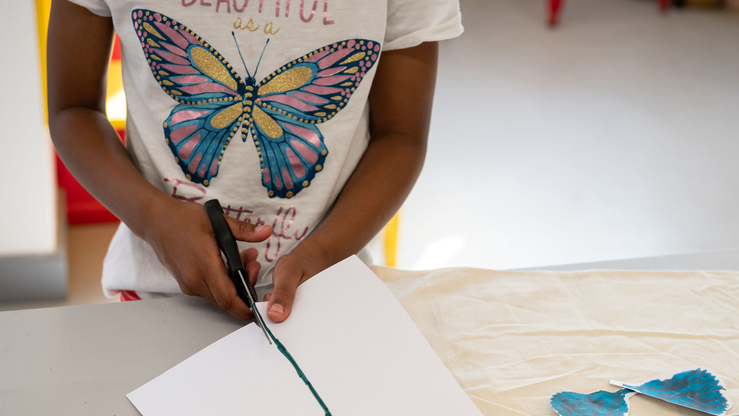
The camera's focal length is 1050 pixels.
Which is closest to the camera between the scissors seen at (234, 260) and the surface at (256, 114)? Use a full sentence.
Of the scissors seen at (234, 260) and the surface at (256, 114), the one in front from the camera's view is the scissors seen at (234, 260).

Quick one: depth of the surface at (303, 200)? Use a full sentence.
In camera coordinates, the surface at (303, 200) has a depth of 98.7 cm.

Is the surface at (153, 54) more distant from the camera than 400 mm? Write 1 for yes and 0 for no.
1

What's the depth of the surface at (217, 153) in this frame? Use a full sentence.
In this image, the depth of the surface at (217, 153) is roughly 96.1 cm.

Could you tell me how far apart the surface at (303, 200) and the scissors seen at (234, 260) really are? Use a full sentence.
The distance of the surface at (303, 200) from the scissors seen at (234, 260) is about 17.9 cm.

